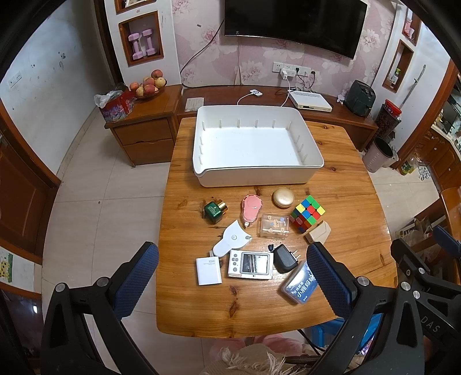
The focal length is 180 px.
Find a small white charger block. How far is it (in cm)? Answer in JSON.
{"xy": [208, 271], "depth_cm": 31.7}
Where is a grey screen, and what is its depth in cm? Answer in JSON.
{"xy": [251, 264], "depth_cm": 32.8}
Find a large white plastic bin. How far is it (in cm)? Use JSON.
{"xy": [253, 177], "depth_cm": 40.4}
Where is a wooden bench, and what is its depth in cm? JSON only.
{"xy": [354, 185], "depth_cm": 45.7}
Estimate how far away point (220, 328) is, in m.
0.280
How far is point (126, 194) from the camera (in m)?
1.152
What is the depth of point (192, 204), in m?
0.415
